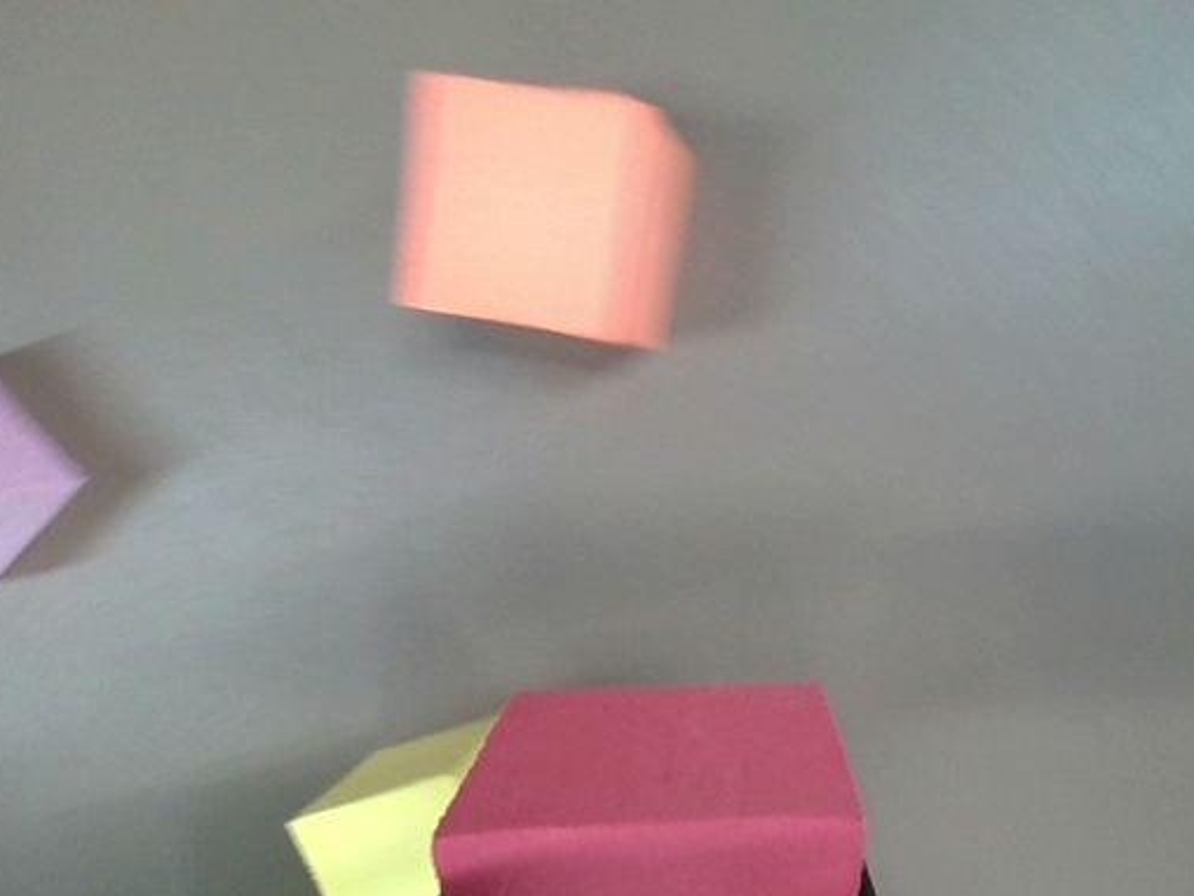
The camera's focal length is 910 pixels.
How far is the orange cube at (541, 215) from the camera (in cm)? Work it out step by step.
True span ~ 6.0 cm
Endpoints: (529, 324), (555, 89)
Span in pixels = sqrt((555 - 529)**2 + (324 - 89)**2) = 236 px
Distance = focal length * true span / span in pixels = 910 * 6.0 / 236 = 23.1 cm
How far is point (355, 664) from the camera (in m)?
0.34
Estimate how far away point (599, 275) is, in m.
0.24
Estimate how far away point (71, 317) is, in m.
0.33
